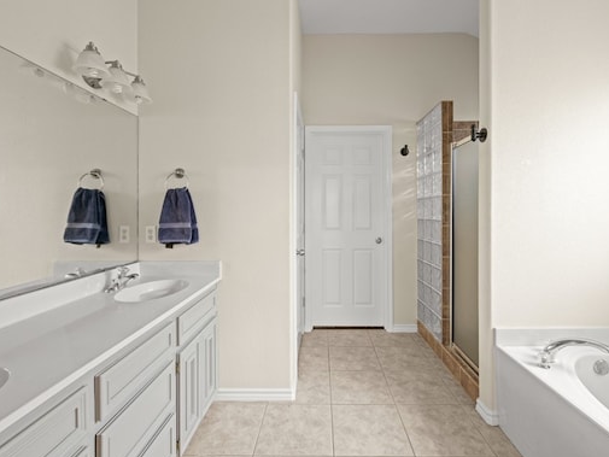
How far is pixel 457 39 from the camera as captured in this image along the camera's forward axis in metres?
3.38

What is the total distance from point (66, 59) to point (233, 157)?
93 centimetres

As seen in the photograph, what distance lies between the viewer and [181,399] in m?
1.65

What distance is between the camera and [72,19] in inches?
70.1

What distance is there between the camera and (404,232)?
11.3 feet

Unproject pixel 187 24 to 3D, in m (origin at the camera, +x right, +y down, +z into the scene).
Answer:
(-0.74, -1.29, 2.23)

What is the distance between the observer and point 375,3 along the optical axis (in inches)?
116

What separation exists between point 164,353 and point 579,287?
87.0 inches

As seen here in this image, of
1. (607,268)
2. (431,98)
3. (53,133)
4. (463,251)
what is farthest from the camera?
(431,98)

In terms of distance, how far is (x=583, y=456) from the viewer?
4.35 ft

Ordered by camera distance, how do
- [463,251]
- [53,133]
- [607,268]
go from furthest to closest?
[463,251] → [607,268] → [53,133]

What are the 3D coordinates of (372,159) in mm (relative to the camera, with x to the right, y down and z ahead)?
(686, -695, 3494)

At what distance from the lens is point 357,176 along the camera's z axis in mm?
3509

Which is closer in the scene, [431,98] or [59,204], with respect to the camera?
[59,204]

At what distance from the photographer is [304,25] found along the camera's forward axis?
10.9 ft

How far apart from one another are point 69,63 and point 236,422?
2088 mm

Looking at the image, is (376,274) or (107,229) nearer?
(107,229)

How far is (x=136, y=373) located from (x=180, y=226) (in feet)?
3.17

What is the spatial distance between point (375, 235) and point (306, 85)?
1.66 meters

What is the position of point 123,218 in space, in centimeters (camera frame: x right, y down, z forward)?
(-108, -6, 213)

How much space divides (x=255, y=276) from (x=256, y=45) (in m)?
1.46

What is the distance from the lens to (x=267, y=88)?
2202 millimetres

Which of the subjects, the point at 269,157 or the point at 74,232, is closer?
the point at 74,232
